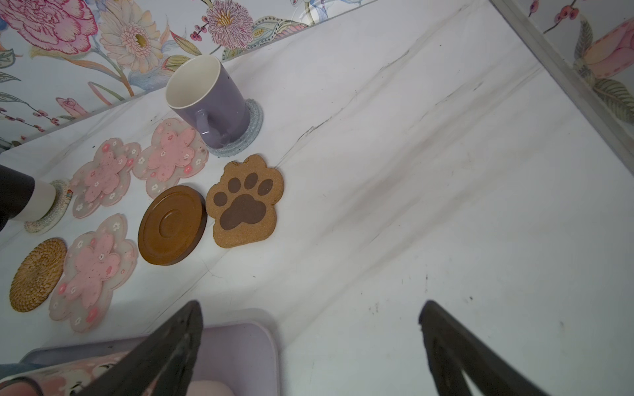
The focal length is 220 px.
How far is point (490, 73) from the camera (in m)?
0.279
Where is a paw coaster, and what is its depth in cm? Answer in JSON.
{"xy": [241, 200], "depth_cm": 30.5}
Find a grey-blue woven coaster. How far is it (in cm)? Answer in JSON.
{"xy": [236, 146], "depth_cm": 34.5}
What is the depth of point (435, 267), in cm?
21.9
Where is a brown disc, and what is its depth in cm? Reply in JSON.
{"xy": [175, 217], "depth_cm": 32.4}
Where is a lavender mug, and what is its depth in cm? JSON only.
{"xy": [221, 112], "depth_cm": 29.4}
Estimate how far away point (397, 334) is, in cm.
20.7
